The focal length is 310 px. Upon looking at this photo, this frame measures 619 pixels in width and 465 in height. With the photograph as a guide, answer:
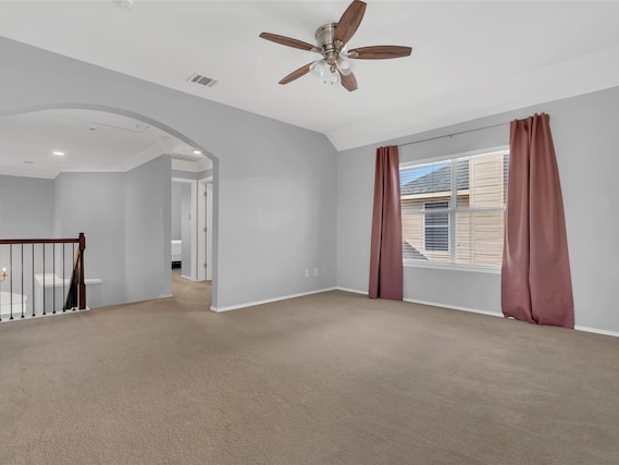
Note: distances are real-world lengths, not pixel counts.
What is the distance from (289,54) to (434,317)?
3542mm

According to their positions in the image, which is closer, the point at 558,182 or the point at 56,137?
the point at 558,182

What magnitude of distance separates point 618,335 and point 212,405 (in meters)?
4.13

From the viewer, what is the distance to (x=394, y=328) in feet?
11.9

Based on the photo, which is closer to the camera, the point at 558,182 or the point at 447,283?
the point at 558,182

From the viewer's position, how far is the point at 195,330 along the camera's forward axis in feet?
11.3

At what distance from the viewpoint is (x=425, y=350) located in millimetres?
2987

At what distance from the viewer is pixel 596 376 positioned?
2.49m

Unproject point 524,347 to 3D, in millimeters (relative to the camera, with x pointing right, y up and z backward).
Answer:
(2063, -1107, -3062)

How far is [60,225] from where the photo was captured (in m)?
7.49

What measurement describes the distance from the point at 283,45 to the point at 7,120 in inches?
180

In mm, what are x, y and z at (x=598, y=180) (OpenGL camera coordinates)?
(3154, 571, -3510)

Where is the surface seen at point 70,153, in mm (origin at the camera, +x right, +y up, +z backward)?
(-5038, 1670, -6367)

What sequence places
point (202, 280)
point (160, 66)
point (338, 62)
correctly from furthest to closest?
point (202, 280)
point (160, 66)
point (338, 62)

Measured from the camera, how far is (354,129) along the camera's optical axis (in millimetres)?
5350

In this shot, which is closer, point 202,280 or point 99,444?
point 99,444

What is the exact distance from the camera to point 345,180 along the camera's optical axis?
5.85 meters

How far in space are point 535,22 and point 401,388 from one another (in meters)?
3.21

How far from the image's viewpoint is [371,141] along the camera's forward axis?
542 cm

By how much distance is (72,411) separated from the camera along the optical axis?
6.12 ft

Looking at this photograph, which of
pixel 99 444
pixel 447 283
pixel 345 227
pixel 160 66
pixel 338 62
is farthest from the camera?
pixel 345 227

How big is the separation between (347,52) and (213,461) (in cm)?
300

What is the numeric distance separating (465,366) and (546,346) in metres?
1.10
